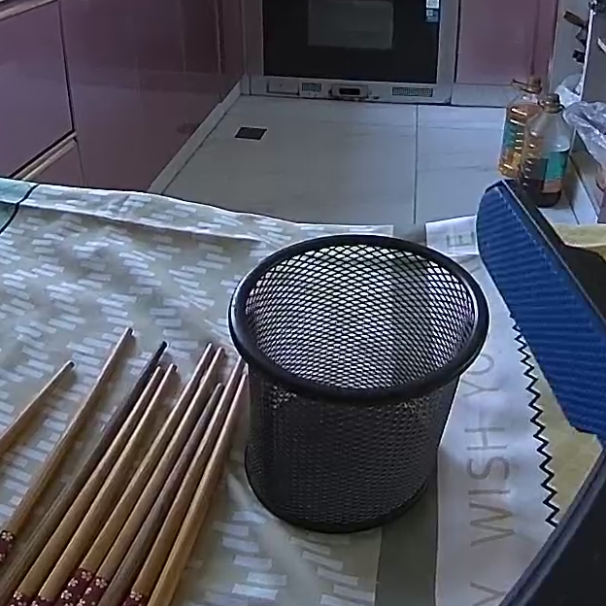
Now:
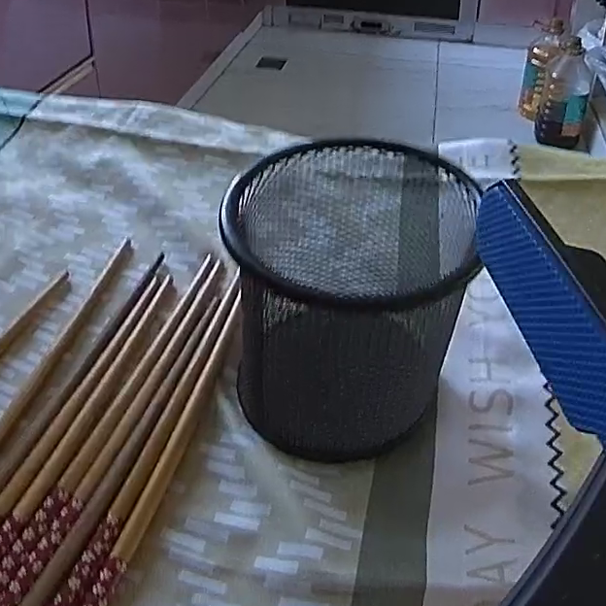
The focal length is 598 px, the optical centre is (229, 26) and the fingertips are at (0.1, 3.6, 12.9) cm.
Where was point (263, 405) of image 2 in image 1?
[274, 486]
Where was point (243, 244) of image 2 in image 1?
[252, 343]
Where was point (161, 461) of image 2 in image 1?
[178, 539]
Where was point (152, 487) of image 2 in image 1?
[172, 563]
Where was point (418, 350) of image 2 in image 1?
[418, 427]
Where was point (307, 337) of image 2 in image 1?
[315, 424]
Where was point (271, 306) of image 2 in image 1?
[280, 399]
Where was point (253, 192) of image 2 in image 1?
[258, 293]
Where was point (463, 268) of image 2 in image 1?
[458, 359]
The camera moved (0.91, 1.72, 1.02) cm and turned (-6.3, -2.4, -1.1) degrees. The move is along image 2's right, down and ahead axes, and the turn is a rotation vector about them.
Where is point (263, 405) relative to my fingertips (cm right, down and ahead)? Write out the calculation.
Same point in image 1: (274, 486)
Lens distortion: too large to triangulate
Depth ≈ 18.6 cm
Right of the camera ≈ 1.2 cm
Down from the camera ≈ 13.8 cm
Offset = (right, down, depth) - fingertips = (1.2, 13.8, 18.6) - (0.1, 3.6, 12.9) = (1.1, 10.2, 5.7) cm
Would closing now pinch that exact spot? no
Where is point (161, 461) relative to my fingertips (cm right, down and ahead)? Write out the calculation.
Same point in image 1: (178, 539)
Lens distortion: too large to triangulate
Depth ≈ 17.6 cm
Right of the camera ≈ -2.5 cm
Down from the camera ≈ 16.0 cm
Offset = (right, down, depth) - fingertips = (-2.5, 16.0, 17.6) - (0.1, 3.6, 12.9) = (-2.6, 12.4, 4.7) cm
Would closing now pinch that exact spot? no
